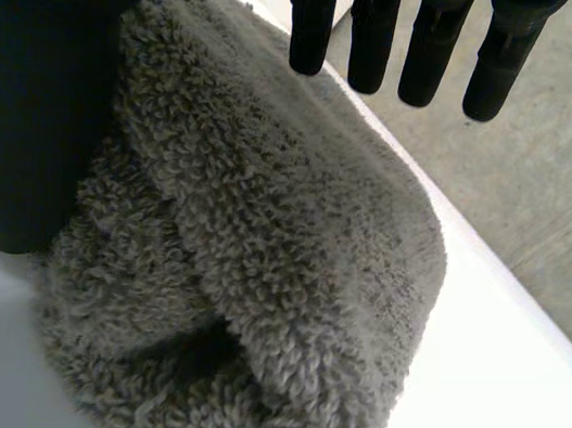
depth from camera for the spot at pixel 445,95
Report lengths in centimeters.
Approximately 69.7cm.

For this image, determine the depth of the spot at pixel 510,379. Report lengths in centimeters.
26.4cm from the camera.

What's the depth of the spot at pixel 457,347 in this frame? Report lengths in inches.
Estimated at 9.5in.

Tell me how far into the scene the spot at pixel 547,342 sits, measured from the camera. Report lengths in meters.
Depth: 0.422m.

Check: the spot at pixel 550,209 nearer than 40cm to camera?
No.

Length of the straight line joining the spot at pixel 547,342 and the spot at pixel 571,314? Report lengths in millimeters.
156mm or so.

